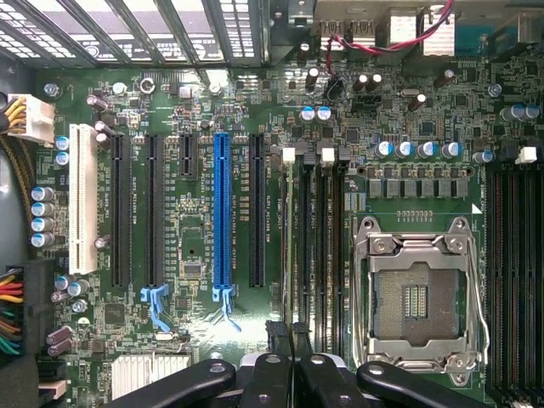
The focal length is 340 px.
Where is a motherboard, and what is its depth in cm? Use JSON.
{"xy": [239, 203], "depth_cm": 20.5}
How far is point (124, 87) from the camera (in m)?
0.205
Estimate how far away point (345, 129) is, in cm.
20.6
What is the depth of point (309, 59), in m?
0.205
